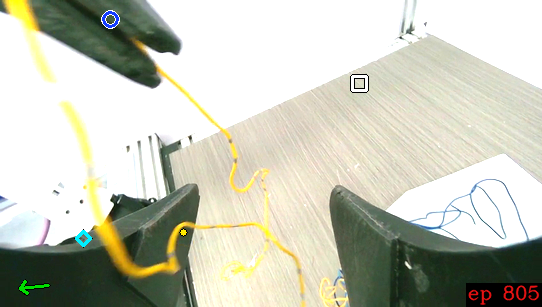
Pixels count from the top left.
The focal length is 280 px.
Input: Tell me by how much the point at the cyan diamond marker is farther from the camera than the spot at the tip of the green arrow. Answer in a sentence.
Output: The distance from the camera to the point at the cyan diamond marker minus the distance to the spot at the tip of the green arrow comes out to 3.0 centimeters.
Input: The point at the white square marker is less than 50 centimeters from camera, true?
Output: no
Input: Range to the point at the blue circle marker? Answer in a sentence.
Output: From the viewpoint of this photo, the point at the blue circle marker is 5.7 centimeters away.
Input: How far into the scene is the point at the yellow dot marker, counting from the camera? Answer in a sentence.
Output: The camera sees the point at the yellow dot marker at a depth of 12.3 centimeters.
